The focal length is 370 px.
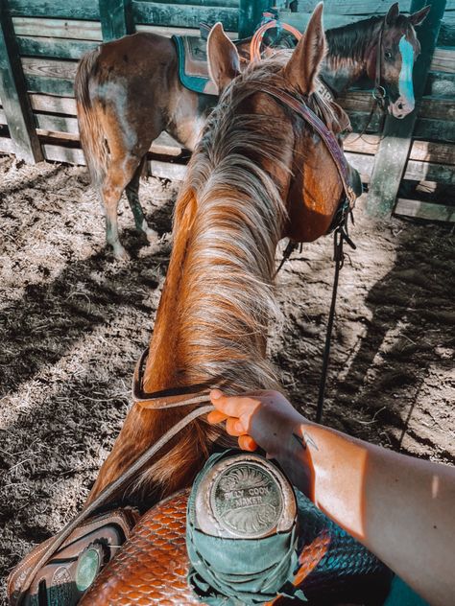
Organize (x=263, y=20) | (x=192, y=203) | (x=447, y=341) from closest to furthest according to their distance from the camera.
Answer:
1. (x=192, y=203)
2. (x=447, y=341)
3. (x=263, y=20)

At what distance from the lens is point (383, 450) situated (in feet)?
1.66

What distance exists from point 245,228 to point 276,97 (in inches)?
21.2

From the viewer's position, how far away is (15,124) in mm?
4797

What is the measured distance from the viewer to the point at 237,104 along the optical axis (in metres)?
1.21

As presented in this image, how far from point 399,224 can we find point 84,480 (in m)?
3.88

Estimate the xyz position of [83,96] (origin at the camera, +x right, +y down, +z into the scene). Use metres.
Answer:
(-1.33, -1.92, 3.41)

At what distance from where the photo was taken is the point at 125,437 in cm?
102

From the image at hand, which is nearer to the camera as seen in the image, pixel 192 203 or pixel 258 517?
pixel 258 517

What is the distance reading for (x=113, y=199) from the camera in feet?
11.7

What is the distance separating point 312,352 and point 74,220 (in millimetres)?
2976

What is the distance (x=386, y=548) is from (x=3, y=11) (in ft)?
19.1

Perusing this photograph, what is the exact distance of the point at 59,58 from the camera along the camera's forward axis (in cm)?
432

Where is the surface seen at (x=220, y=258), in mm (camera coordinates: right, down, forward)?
(-19, -117, 961)

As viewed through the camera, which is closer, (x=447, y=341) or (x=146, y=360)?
(x=146, y=360)

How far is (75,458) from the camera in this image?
213cm

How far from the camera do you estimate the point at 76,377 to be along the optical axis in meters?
2.57

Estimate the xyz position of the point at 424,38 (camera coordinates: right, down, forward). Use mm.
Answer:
(1797, -2410, 3344)

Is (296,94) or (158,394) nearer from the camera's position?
(158,394)

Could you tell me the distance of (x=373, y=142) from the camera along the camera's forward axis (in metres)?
3.93

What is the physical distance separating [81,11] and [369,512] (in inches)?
205

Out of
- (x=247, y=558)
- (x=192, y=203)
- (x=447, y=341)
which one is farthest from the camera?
(x=447, y=341)

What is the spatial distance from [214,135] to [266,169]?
207 millimetres
